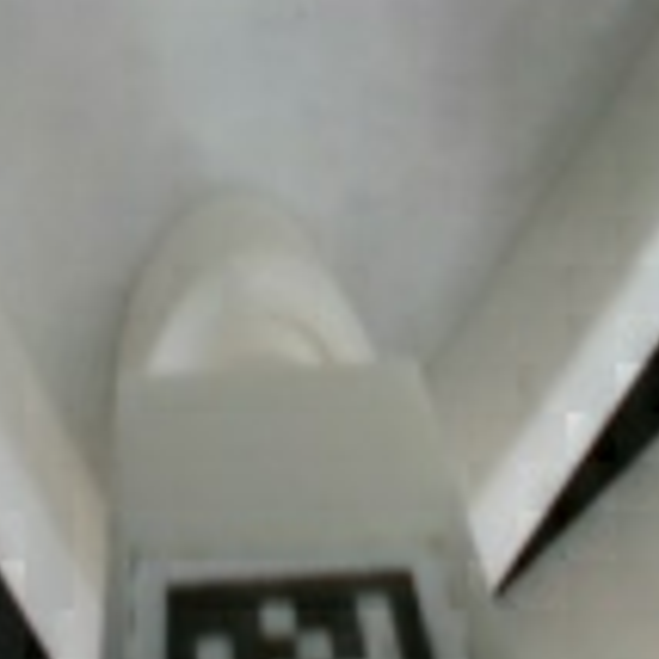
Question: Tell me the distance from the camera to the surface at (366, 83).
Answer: 136 millimeters

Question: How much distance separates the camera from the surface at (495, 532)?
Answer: 124 millimeters

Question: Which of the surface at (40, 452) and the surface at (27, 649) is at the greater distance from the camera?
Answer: the surface at (27, 649)

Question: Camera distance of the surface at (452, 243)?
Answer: 142 millimeters

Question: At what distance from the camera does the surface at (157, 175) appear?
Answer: 130 millimeters

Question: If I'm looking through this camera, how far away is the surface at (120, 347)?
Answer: 129 millimeters

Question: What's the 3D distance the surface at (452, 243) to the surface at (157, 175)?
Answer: 43 millimeters

